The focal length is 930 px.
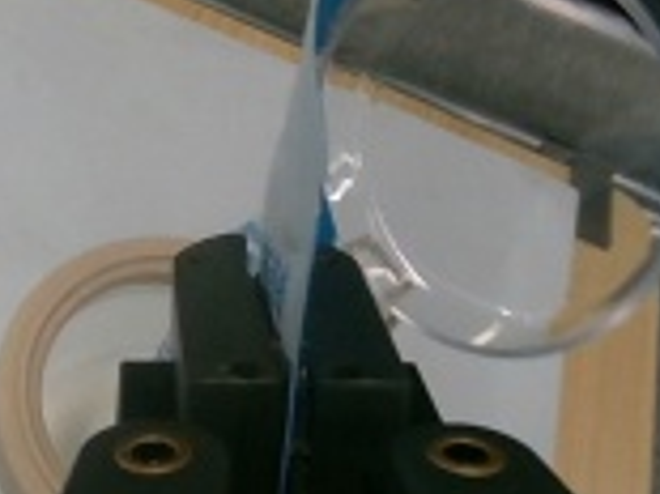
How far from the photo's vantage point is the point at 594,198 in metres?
0.437

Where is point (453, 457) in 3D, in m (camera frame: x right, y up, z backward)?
(0.010, -0.018, -0.080)

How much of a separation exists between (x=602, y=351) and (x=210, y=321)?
317mm

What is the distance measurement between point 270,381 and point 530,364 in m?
0.290

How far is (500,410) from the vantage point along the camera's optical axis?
345mm

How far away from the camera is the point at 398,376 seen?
0.087 meters

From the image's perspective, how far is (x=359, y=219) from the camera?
21.0cm

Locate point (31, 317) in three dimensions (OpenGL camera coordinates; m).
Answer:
(-0.063, -0.015, -0.187)

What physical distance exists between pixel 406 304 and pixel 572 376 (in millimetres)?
185

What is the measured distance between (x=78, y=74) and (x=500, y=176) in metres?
0.176

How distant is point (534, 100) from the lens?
1432 millimetres

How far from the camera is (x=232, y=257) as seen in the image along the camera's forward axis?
4.64 inches

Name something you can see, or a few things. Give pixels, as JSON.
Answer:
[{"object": "beige ring", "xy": [36, 385]}, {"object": "clear round lid", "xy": [538, 146]}]

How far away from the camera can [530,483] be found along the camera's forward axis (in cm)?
7.5

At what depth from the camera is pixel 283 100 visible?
0.381 metres
